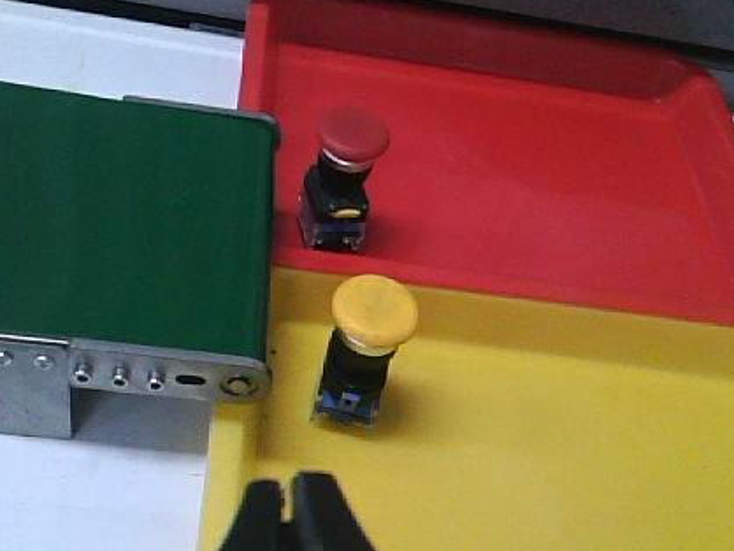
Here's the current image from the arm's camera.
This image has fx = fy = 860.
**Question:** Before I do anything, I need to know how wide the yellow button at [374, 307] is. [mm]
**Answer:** Around 36 mm

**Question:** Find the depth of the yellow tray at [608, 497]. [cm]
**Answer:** Around 41.0 cm

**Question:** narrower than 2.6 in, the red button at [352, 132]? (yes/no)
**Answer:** Yes

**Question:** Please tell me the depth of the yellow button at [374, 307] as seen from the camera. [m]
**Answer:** Around 0.362 m

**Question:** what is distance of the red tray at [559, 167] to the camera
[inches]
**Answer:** Around 22.1 in

